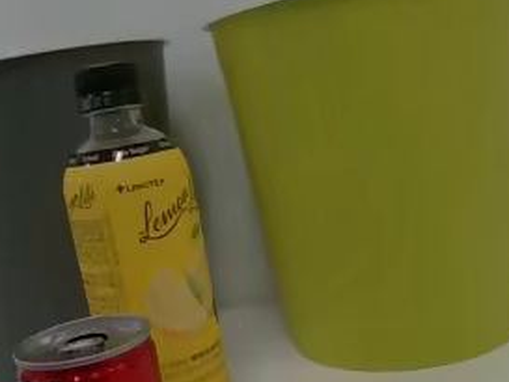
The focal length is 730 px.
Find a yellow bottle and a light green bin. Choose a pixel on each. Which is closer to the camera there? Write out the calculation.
Yellow bottle: at (133, 213), depth ~ 33.5 cm
Light green bin: at (385, 163), depth ~ 41.3 cm
Compare the depths: 33.5 < 41.3
Closer to the camera: yellow bottle
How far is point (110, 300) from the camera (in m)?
0.35
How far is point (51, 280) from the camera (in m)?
0.47
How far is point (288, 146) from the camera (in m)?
0.43
